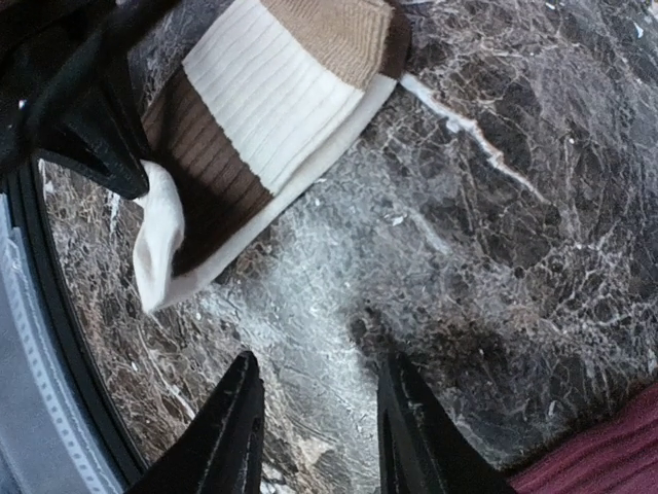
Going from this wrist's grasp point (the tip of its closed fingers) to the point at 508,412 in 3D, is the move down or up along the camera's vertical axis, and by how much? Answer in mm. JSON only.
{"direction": "down", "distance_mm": 26}

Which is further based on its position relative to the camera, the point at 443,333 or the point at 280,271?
the point at 280,271

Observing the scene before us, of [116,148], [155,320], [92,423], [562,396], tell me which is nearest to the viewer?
[562,396]

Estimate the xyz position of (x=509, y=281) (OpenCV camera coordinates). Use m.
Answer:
(0.059, 0.010, 0.098)

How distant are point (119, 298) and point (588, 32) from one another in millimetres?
240

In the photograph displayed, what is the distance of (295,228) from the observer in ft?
0.411

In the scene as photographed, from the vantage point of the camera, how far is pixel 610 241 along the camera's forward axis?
8.4cm

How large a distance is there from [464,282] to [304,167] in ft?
0.213

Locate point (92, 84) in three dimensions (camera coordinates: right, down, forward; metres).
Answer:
(-0.079, -0.056, 0.096)

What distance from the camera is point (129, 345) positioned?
168 millimetres

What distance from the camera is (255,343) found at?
13.5cm

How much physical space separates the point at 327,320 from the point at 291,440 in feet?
0.188

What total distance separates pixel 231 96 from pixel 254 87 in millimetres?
11

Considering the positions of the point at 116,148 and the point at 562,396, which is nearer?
the point at 562,396

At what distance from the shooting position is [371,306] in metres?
0.116

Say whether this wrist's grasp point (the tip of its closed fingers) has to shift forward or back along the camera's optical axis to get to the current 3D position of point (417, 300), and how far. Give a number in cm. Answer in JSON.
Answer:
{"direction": "forward", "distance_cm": 2.9}

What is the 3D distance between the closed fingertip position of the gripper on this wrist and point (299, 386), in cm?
5.4

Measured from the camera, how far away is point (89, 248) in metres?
0.178

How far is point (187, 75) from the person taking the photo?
134mm

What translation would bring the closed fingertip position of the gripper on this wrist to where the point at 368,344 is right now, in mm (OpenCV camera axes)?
(16, 3, 37)

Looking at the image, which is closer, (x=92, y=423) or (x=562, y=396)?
(x=562, y=396)

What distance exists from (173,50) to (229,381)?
0.159m

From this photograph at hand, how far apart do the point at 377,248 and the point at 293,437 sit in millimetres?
85

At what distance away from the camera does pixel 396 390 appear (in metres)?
0.068

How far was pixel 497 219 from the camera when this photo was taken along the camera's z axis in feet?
0.325

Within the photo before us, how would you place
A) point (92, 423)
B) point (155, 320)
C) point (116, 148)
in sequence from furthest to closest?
point (92, 423)
point (155, 320)
point (116, 148)

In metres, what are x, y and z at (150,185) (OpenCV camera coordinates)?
(-0.067, -0.025, 0.128)
